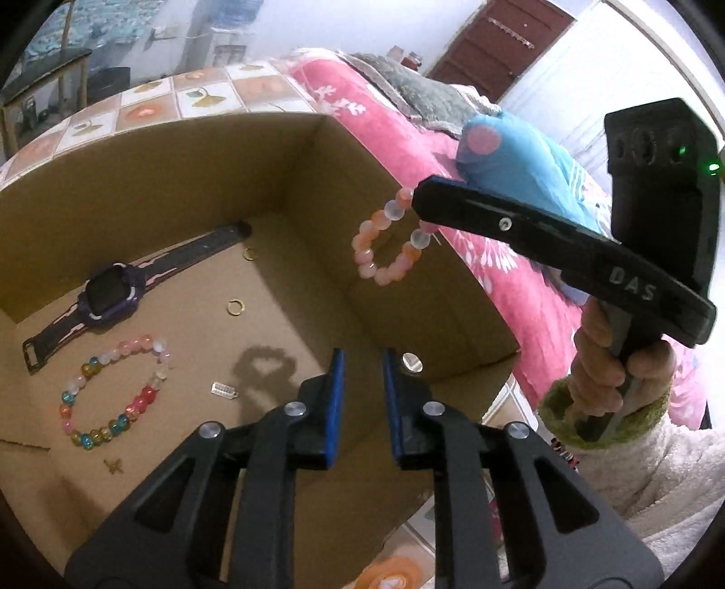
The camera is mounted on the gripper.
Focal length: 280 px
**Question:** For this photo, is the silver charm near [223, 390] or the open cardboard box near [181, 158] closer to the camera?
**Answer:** The open cardboard box is in front.

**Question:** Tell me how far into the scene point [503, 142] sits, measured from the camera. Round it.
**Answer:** It's 38 cm away.

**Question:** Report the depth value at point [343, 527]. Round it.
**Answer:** About 9 cm from the camera.

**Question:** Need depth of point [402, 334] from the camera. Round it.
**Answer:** Point [402, 334] sits about 21 cm away.

